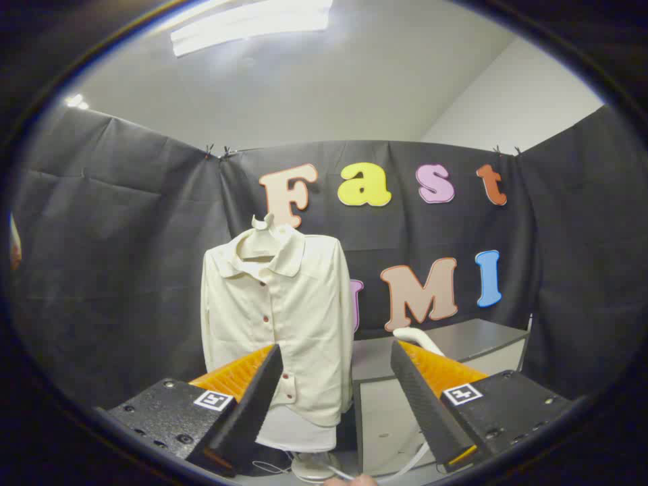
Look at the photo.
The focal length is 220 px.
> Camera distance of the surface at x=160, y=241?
63.6 cm
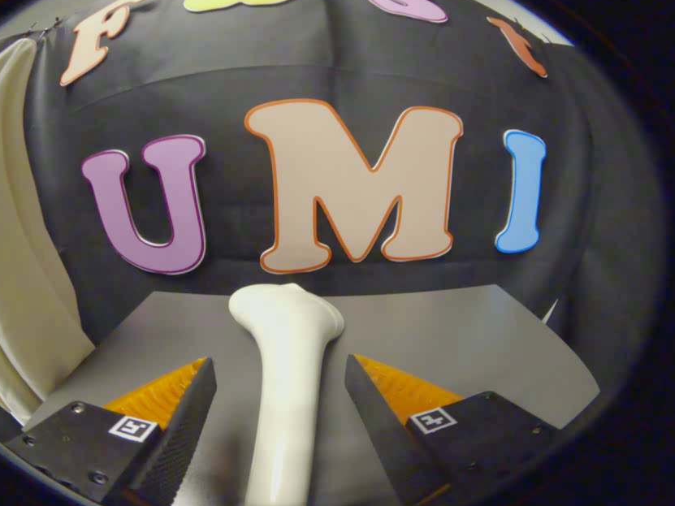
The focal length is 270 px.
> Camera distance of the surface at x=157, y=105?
29.5 cm
